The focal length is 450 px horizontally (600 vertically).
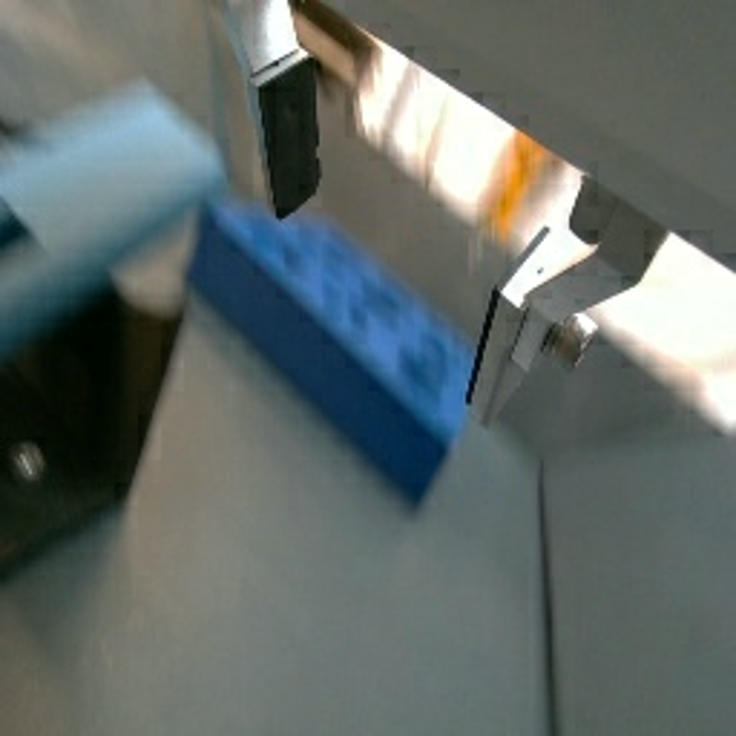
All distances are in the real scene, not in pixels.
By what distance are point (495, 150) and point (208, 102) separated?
391mm

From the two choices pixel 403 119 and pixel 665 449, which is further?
pixel 403 119

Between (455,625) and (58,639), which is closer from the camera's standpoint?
(58,639)

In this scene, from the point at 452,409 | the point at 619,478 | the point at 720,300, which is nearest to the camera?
the point at 452,409

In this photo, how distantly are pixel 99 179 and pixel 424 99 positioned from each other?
545mm

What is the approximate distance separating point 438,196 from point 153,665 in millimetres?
503

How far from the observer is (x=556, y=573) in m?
0.342

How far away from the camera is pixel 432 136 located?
2.030ft

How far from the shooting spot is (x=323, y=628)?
20.2 cm

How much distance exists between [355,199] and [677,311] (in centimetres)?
40.3

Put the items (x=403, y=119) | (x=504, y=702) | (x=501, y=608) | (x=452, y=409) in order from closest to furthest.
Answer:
(x=504, y=702)
(x=501, y=608)
(x=452, y=409)
(x=403, y=119)

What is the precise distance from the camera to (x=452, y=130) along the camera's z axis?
0.620 m

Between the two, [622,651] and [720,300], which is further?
[720,300]

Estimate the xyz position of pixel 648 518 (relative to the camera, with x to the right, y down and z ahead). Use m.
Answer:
(0.233, 0.092, 0.359)

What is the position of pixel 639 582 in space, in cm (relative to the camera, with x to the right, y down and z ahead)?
(18.9, 10.8, 29.9)

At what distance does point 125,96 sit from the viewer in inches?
18.32

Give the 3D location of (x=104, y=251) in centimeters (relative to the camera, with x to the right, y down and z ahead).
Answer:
(-9.3, -3.2, 16.2)

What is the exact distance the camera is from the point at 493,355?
0.386 ft

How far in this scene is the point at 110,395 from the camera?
0.584ft

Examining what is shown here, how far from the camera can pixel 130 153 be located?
18.2 centimetres

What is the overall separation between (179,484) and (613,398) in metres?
0.476

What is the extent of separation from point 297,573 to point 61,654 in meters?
0.100

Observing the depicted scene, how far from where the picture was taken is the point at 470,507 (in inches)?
14.30
